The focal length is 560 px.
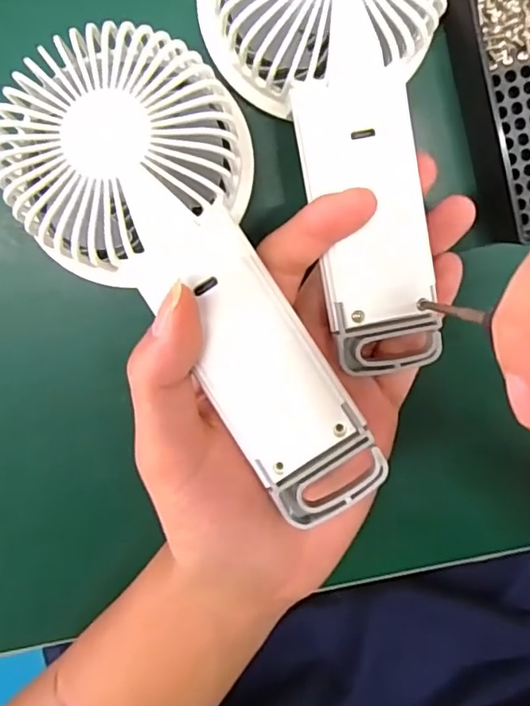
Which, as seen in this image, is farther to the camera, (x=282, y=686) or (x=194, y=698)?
(x=282, y=686)

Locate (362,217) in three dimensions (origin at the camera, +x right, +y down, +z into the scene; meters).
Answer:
(0.031, -0.043, 0.173)

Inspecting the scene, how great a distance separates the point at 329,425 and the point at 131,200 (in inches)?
3.75

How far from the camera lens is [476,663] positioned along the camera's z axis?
32.1 cm

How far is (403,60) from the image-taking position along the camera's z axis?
0.589 ft

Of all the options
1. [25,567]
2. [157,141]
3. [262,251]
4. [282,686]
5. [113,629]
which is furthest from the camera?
[25,567]

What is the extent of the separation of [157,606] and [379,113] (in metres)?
0.194

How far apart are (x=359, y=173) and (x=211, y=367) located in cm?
8.4

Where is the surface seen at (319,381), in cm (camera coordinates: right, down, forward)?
(1.7, 0.9, 18.3)

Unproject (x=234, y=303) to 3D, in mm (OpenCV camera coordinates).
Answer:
(-10, -16, 179)

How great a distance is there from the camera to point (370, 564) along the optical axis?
27.9cm

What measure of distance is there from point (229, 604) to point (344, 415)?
3.20 inches

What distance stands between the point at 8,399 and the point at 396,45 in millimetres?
533

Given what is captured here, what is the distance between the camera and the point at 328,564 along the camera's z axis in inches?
8.86

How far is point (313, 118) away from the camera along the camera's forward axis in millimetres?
186

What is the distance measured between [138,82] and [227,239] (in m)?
0.058

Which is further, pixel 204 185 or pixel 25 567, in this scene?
pixel 25 567

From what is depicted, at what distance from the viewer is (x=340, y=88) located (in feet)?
0.588

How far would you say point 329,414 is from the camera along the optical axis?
0.604ft

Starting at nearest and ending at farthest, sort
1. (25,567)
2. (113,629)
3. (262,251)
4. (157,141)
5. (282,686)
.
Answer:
(157,141)
(262,251)
(113,629)
(282,686)
(25,567)

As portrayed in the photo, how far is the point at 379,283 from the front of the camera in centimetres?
19.7

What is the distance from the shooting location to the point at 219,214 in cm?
18.0

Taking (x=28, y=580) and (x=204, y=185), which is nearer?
(x=204, y=185)
